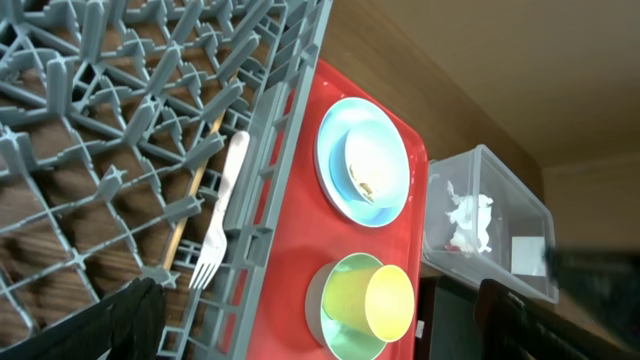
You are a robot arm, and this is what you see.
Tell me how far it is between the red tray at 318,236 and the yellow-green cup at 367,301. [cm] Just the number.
10.8

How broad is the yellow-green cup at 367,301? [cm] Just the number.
6.4

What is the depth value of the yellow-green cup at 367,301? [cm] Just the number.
31.5

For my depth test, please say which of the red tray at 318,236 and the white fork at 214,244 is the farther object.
red tray

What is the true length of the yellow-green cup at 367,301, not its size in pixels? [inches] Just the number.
3.9

